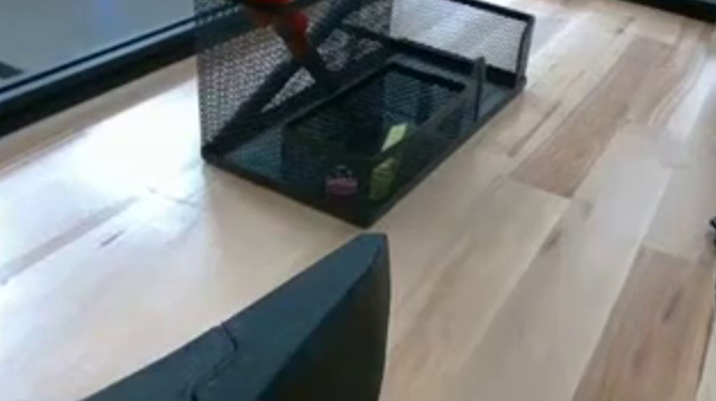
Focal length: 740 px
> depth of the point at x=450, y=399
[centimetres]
~26.6 cm
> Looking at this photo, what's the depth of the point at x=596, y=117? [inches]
~17.6 in
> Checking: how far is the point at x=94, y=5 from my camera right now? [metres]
~2.588 m
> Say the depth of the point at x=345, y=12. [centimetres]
~37.9 cm
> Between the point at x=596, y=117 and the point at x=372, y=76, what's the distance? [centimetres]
~14.2 cm
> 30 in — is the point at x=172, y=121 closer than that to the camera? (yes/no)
yes
